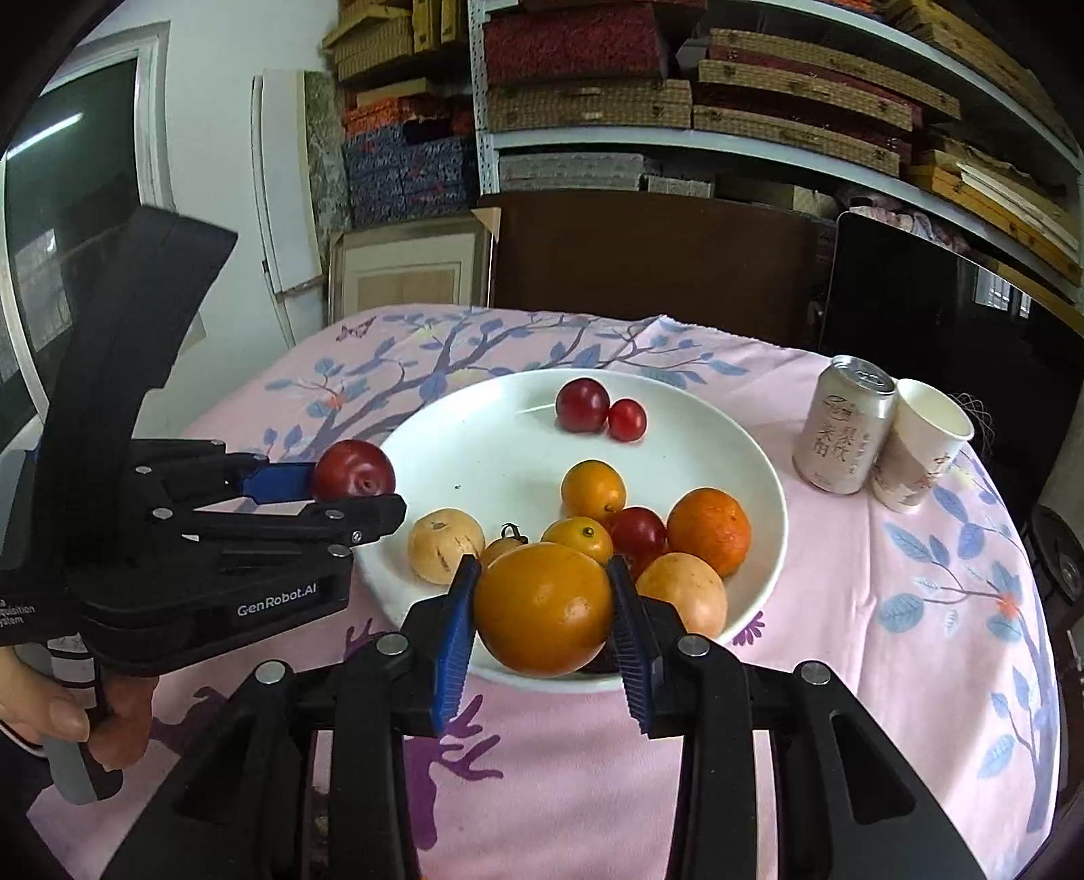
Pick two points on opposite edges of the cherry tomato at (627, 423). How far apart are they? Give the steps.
Actual size: about 3.1 cm
Edges: (627, 399), (627, 441)
Apparent size = 441 - 399 = 42 px
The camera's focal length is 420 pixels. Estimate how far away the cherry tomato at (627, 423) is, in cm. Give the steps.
Depth = focal length * actual size / apparent size = 420 * 3.1 / 42 = 31.0 cm
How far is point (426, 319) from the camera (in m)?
0.518
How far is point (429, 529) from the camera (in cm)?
20.3
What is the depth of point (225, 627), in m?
0.070
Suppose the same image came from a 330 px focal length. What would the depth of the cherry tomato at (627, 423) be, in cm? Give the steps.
Depth = focal length * actual size / apparent size = 330 * 3.1 / 42 = 24.4 cm
